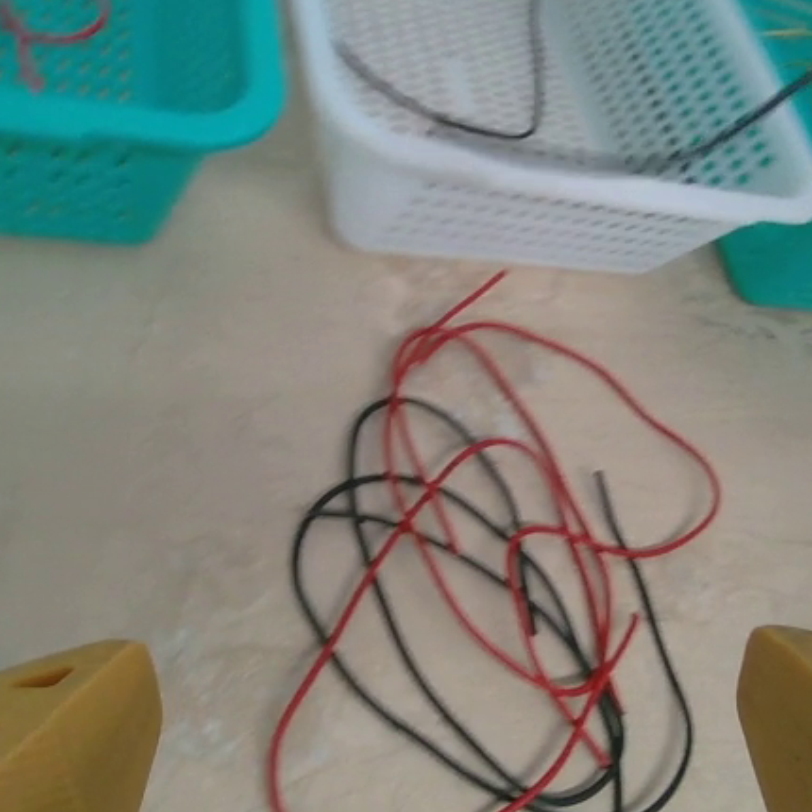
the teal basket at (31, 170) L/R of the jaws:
Left
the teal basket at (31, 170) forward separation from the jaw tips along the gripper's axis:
0.187 meters
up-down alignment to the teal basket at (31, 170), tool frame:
Up by 0.032 meters
